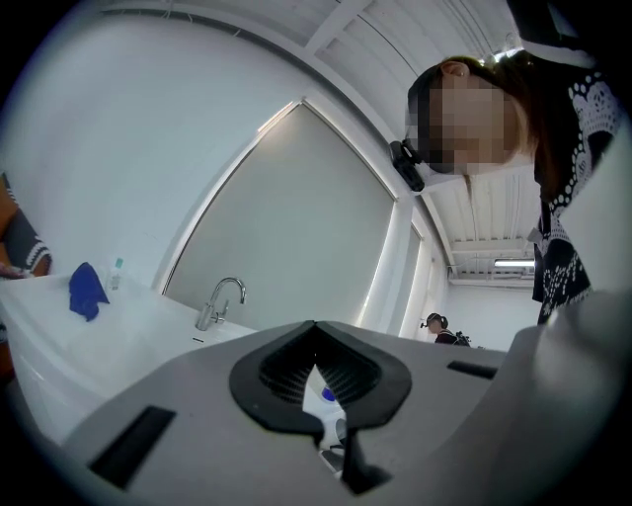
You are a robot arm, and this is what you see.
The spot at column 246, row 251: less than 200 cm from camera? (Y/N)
Y

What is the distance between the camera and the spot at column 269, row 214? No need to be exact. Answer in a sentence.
The distance from the camera to the spot at column 269, row 214 is 97 cm.

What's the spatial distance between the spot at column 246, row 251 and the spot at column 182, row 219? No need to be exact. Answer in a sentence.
The direct distance between the spot at column 246, row 251 and the spot at column 182, row 219 works out to 41 cm.

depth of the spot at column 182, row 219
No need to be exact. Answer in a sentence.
In this image, the depth of the spot at column 182, row 219 is roughly 52 cm.

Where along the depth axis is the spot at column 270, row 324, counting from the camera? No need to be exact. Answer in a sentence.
The z-distance from the camera to the spot at column 270, row 324 is 92 cm.

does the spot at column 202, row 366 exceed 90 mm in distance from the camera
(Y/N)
N

